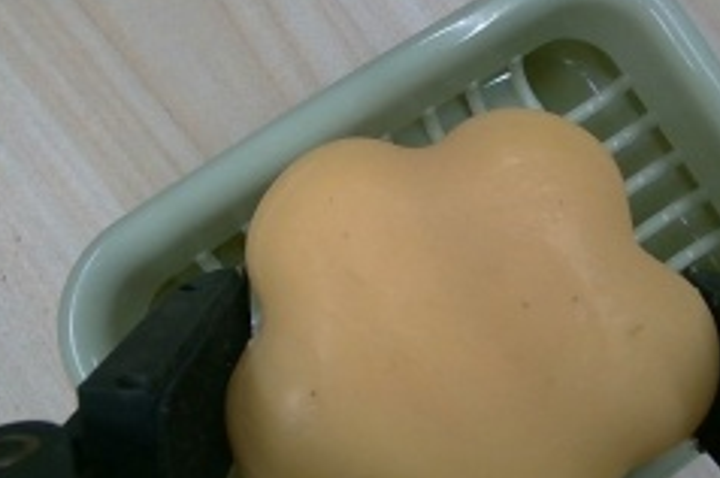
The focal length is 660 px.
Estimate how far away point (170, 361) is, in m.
0.070
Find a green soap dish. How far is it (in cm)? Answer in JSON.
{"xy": [576, 43], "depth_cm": 12.9}
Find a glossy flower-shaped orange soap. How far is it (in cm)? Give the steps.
Position in the image: (479, 367)
Edge pixels: (249, 244), (688, 433)
Span in the image = √((688 - 249)² + (433 - 244)²) = 478 px
Real span ≈ 5.7 cm
Distance from the camera = focal length × real span / span in the image = 660 × 5.7 / 478 = 7.9 cm
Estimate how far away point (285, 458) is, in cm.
7.3
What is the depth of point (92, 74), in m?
0.141
